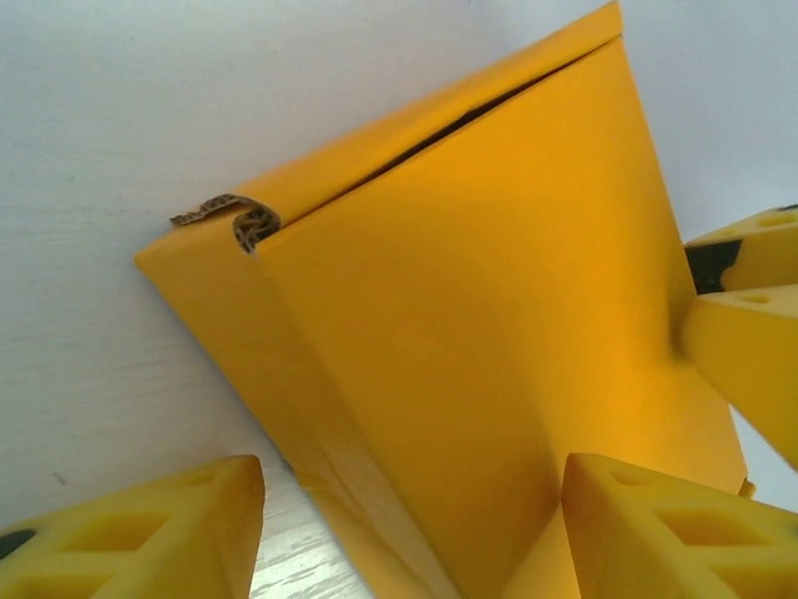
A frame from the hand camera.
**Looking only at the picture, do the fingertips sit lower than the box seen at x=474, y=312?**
yes

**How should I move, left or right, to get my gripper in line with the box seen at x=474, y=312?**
right

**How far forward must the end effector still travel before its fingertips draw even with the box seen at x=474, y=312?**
roughly 0.6 cm

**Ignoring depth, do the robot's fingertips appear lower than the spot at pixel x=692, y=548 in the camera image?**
no

